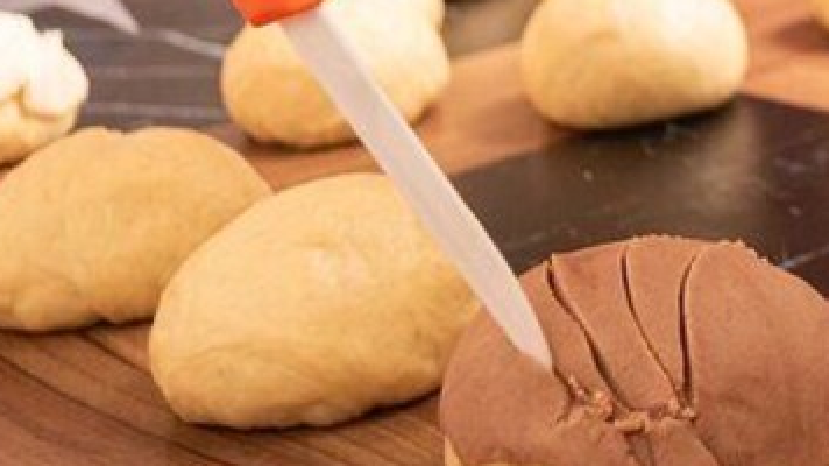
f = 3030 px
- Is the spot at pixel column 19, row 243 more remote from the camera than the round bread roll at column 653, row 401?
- yes
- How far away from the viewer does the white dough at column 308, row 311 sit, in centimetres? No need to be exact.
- Around 74 cm.
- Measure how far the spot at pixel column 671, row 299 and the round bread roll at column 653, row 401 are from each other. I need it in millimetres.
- That's roughly 28 mm.
